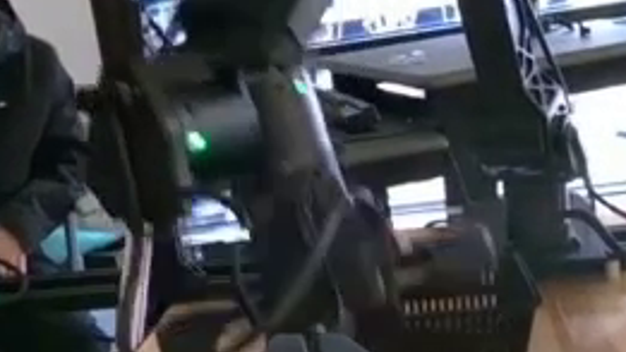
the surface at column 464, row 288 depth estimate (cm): 63.0
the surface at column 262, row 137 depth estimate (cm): 38.8
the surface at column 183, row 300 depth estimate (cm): 77.0
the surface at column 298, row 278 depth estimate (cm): 38.0
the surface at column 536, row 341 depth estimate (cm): 59.7
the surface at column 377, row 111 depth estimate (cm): 121.4
